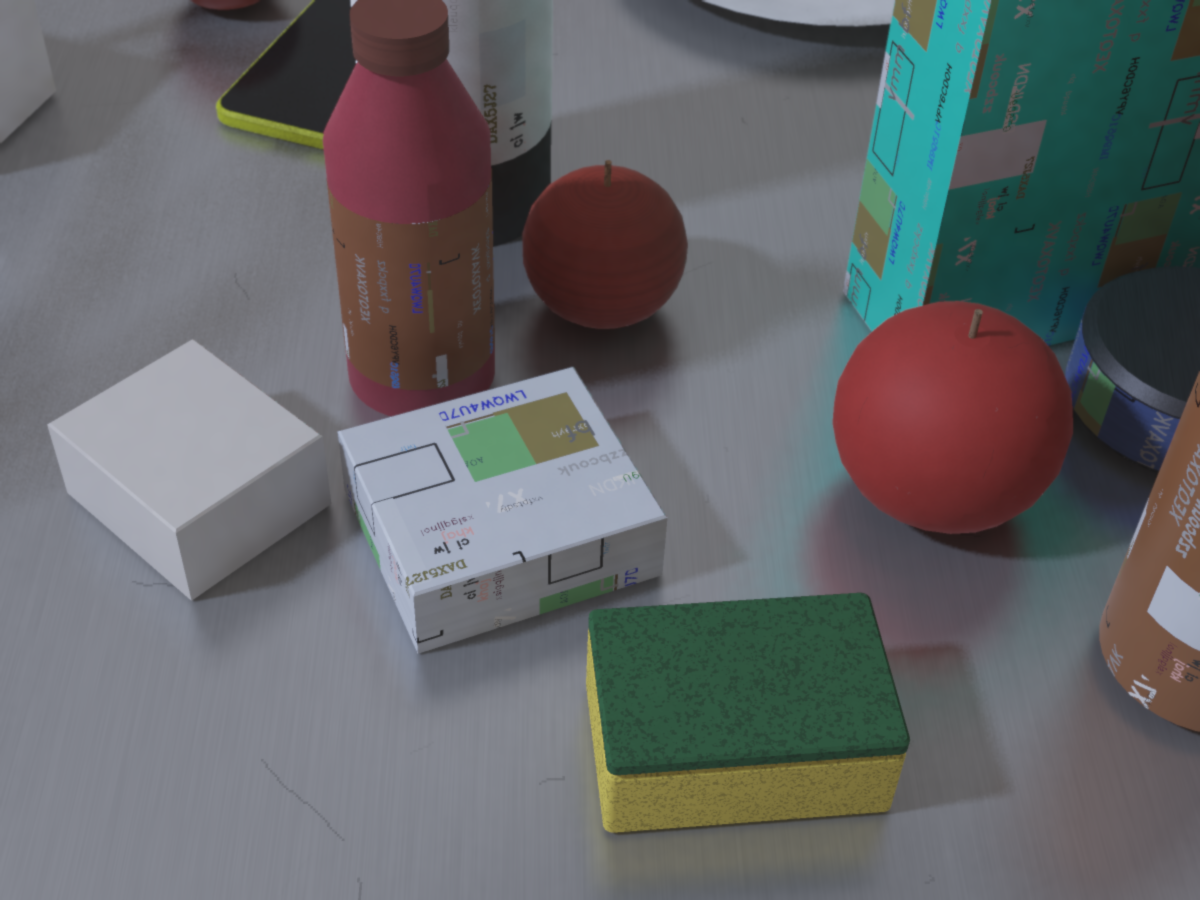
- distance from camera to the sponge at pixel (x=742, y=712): 456 millimetres
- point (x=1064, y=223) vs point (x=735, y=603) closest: point (x=735, y=603)
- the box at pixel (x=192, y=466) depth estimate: 518 millimetres
